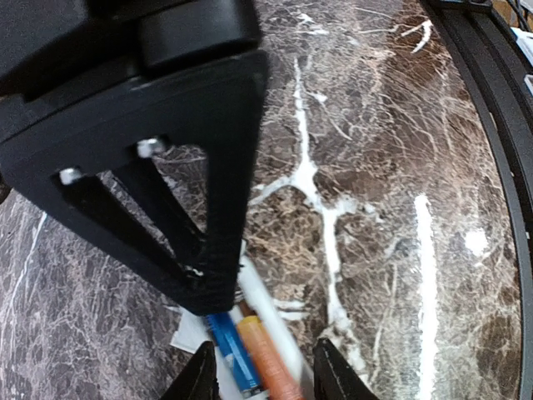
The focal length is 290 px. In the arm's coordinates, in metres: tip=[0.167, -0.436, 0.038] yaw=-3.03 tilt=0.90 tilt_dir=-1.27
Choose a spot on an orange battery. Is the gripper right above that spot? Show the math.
Orange battery: at (276, 378)
Going straight down, the gripper lands at: (268, 351)
Gap right in the picture ≈ 0.003 m
Gap up in the picture ≈ -0.010 m
Picture right, in the arm's axes = (cos(yaw), sin(yaw)) = (cos(-3.03), sin(-3.03)) = (-0.994, -0.111)
Picture up, in the arm's axes = (-sin(yaw), cos(yaw)) = (0.111, -0.994)
Move = gap right × picture right + gap up × picture up = 0.003 × (-0.994, -0.111) + (-0.010) × (0.111, -0.994) = (-0.004, 0.010) m
New position = tip + move = (0.167, -0.436) + (-0.004, 0.010) = (0.163, -0.426) m
Length of the move = √((-0.004)² + 0.010²) = 0.011 m
Lined up (within 0.02 m)? 0.011 < 0.02, so yes
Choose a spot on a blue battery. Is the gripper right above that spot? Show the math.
Blue battery: at (225, 333)
Going straight down, the gripper lands at: (268, 351)
Gap right in the picture ≈ -0.018 m
Gap up in the picture ≈ 0.007 m
Picture right, in the arm's axes = (cos(yaw), sin(yaw)) = (cos(-3.03), sin(-3.03)) = (-0.994, -0.111)
Picture up, in the arm's axes = (-sin(yaw), cos(yaw)) = (0.111, -0.994)
Move = gap right × picture right + gap up × picture up = -0.018 × (-0.994, -0.111) + 0.007 × (0.111, -0.994) = (0.019, -0.005) m
New position = tip + move = (0.167, -0.436) + (0.019, -0.005) = (0.186, -0.441) m
Length of the move = √(0.019² + (-0.005)²) = 0.01965 m
Lined up (within 0.02 m)? 0.01965 < 0.02, so yes
